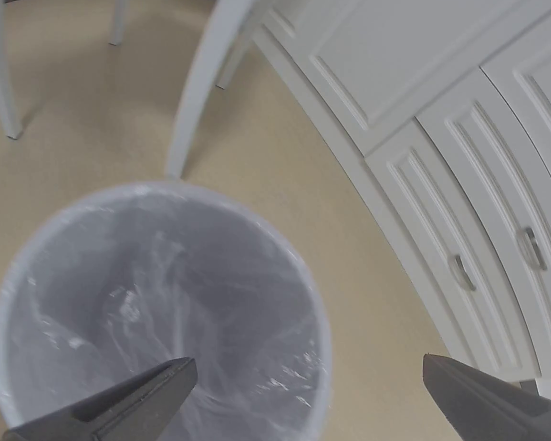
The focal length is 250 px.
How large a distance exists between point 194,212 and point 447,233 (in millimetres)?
588

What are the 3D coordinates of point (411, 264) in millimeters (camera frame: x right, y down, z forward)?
(386, 121, 629)

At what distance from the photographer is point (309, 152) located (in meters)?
0.68

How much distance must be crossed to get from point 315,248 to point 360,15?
0.61 meters

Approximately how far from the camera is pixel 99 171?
0.39m

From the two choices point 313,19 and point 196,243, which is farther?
point 313,19

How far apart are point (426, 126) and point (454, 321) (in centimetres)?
53.7

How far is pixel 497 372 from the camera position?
1.500ft

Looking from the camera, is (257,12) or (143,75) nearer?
(257,12)

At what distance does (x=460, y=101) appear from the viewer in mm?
409

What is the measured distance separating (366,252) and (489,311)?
369 mm

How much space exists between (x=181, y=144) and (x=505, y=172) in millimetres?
597

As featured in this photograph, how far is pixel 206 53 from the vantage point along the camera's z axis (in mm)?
219

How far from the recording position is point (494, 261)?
1.432ft

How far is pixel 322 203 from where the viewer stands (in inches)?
24.07

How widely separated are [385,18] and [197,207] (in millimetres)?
642

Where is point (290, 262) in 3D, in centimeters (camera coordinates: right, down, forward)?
(1.2, 3.4, 19.9)

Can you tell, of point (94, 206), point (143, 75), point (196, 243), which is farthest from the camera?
point (143, 75)

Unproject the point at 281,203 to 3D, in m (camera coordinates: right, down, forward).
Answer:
(0.014, -0.038, 0.548)

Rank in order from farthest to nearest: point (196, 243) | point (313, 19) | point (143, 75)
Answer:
1. point (313, 19)
2. point (143, 75)
3. point (196, 243)

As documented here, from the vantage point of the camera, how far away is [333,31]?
58.1 cm

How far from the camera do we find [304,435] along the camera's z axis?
0.14 meters

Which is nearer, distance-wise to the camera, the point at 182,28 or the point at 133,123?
the point at 133,123
